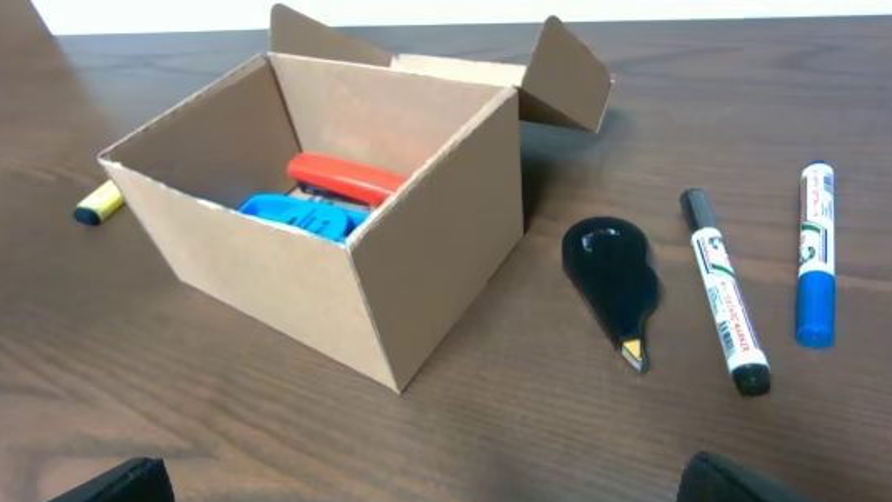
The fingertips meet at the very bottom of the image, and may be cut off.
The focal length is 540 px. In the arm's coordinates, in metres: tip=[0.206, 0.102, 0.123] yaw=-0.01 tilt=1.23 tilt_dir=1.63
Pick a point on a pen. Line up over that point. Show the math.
Pen: pixel (747, 361)
Going straight down, the gripper lands: below the picture
Offset right in the picture ≈ 0.123 m
Offset up in the picture ≈ 0.106 m
Picture right, in the arm's axes = (cos(yaw), sin(yaw)) = (cos(-0.01), sin(-0.01)) = (1.000, -0.010)
Picture up, in the arm's axes = (-sin(yaw), cos(yaw)) = (0.010, 1.000)
Move = offset right × picture right + offset up × picture up = 0.123 × (1.000, -0.010) + 0.106 × (0.010, 1.000) = (0.124, 0.105) m
Goal = tip + move = (0.206, 0.102) + (0.124, 0.105) = (0.330, 0.207) m
Length of the move = √(0.124² + 0.105²) = 0.162 m
Lined up already (within 0.02 m)? 0.162 ≥ 0.02, so no
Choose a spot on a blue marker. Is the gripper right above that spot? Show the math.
Blue marker: pixel (814, 332)
Going straight down, the gripper lands: below the picture
Offset right in the picture ≈ 0.160 m
Offset up in the picture ≈ 0.122 m
Picture right, in the arm's axes = (cos(yaw), sin(yaw)) = (cos(-0.01), sin(-0.01)) = (1.000, -0.010)
Picture up, in the arm's axes = (-sin(yaw), cos(yaw)) = (0.010, 1.000)
Move = offset right × picture right + offset up × picture up = 0.160 × (1.000, -0.010) + 0.122 × (0.010, 1.000) = (0.161, 0.120) m
Goal = tip + move = (0.206, 0.102) + (0.161, 0.120) = (0.367, 0.222) m
Length of the move = √(0.161² + 0.120²) = 0.201 m
Lined up (within 0.02 m)? 0.201 ≥ 0.02, so no
